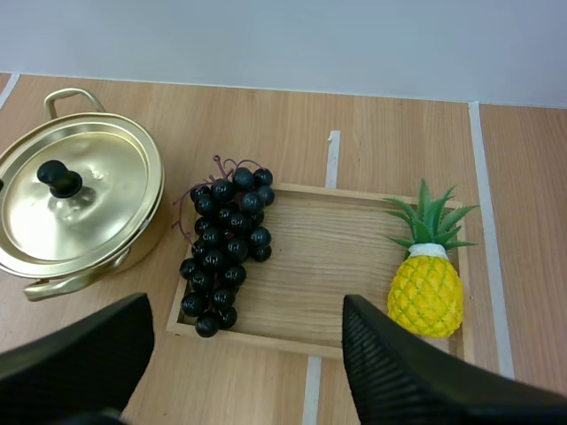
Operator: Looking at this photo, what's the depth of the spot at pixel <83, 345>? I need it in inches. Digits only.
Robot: 3.1
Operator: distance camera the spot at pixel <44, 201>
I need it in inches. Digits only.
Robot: 12.0
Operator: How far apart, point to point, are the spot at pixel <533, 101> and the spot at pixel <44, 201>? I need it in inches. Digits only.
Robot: 21.1
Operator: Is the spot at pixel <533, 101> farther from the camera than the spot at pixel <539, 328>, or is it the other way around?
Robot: spot at pixel <533, 101>
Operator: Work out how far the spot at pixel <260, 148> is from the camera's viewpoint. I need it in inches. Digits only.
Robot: 16.1
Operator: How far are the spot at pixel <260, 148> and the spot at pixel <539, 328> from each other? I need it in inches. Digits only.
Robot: 13.1
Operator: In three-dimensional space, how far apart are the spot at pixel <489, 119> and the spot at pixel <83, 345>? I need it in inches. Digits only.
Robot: 18.1
